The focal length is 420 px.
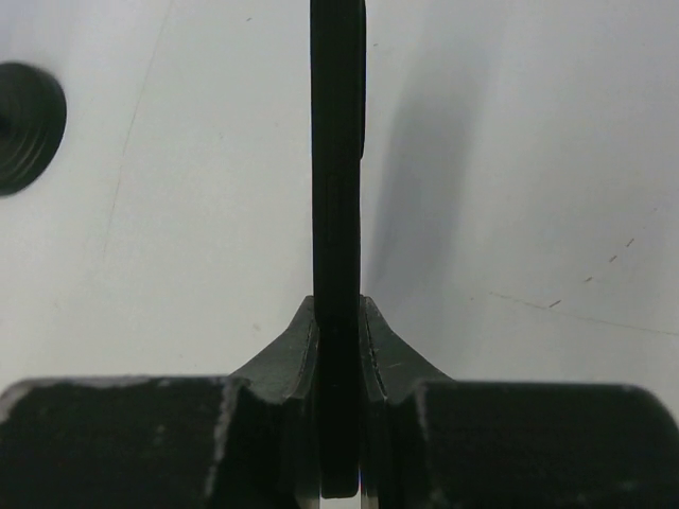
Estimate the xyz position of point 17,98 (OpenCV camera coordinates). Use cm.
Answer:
(-25.5, -12.5, 32.0)

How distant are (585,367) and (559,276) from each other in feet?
0.145

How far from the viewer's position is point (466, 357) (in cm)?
21.0

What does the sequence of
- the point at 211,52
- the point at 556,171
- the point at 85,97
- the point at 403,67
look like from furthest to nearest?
the point at 85,97, the point at 211,52, the point at 403,67, the point at 556,171

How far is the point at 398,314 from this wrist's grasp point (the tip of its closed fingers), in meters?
0.081

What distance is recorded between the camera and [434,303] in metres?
0.219

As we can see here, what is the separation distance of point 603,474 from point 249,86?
29.4 centimetres

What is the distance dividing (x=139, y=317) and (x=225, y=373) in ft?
0.246

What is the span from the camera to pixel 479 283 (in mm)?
214

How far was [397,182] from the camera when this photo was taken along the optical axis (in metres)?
0.237

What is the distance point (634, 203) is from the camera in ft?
0.653

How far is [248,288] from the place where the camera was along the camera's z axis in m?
0.253

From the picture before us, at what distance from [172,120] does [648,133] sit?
29.0 cm

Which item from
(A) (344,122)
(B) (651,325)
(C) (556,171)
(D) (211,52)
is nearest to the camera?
(A) (344,122)

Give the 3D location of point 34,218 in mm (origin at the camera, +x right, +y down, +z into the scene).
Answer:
(-239, -30, 317)

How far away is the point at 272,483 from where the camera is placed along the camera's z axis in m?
0.058

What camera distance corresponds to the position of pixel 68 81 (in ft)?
1.091

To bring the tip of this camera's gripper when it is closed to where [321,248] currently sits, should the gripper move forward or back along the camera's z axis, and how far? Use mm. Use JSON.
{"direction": "back", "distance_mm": 46}

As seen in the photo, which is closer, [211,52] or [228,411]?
[228,411]

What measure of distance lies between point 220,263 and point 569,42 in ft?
0.776

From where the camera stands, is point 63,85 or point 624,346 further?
point 63,85

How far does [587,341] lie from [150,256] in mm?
263

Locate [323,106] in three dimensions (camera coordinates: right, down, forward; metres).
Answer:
(-0.005, -0.035, 0.097)

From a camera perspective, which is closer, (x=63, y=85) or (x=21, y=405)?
(x=21, y=405)

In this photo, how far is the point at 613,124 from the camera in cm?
20.8

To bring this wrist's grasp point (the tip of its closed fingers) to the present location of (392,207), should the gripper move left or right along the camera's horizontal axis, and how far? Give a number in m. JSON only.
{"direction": "right", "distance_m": 0.028}

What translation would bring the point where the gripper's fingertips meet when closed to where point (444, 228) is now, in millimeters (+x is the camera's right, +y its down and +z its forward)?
(55, -32, 75)
